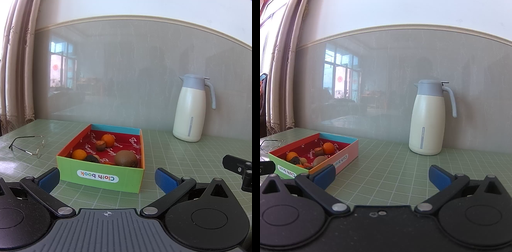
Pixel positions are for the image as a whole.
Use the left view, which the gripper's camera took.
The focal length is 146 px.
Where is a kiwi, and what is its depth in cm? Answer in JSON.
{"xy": [126, 158], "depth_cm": 30.4}
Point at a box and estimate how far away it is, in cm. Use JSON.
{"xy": [100, 179], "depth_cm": 25.4}
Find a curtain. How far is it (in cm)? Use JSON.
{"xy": [15, 67], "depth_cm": 58.3}
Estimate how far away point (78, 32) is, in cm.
58.7
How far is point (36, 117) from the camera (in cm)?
78.1
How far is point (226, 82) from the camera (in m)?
0.498
